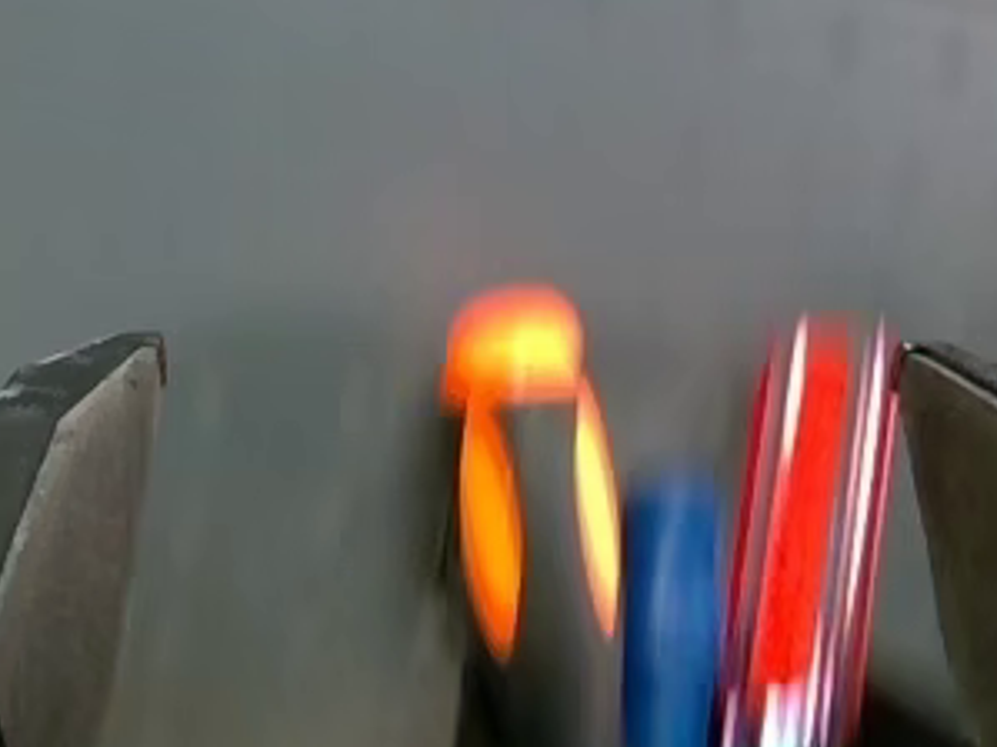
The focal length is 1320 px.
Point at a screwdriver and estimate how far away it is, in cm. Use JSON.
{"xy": [531, 478], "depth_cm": 19.7}
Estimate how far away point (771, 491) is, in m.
0.221
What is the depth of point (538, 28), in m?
0.206
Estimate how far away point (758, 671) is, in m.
0.215
